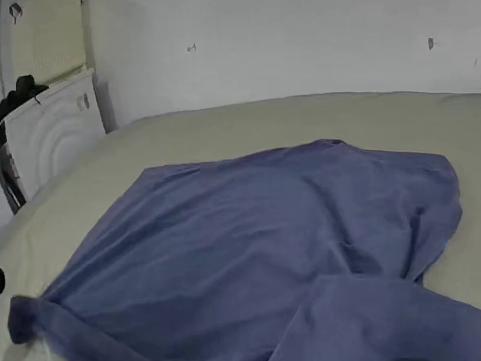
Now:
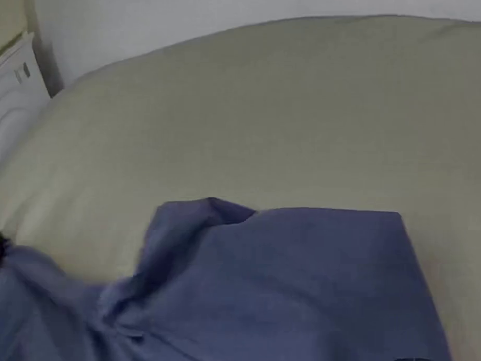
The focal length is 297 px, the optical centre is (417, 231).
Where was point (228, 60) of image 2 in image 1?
[295, 117]
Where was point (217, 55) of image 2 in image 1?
[282, 113]
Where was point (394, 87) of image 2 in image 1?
[413, 134]
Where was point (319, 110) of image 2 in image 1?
[374, 144]
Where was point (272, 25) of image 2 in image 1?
[314, 96]
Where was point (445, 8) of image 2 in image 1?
[441, 84]
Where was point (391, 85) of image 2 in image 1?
[411, 133]
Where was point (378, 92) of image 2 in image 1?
[404, 137]
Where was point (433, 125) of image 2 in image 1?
[436, 150]
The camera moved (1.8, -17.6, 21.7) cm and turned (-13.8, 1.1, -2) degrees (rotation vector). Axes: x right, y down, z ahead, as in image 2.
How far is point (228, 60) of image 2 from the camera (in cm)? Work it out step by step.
Same point in image 1: (295, 117)
Lens distortion: too large to triangulate
Depth by eye ≈ 43.4 cm
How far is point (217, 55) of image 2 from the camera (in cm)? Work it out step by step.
Same point in image 1: (282, 113)
Lens distortion: too large to triangulate
Depth by eye ≈ 47.0 cm
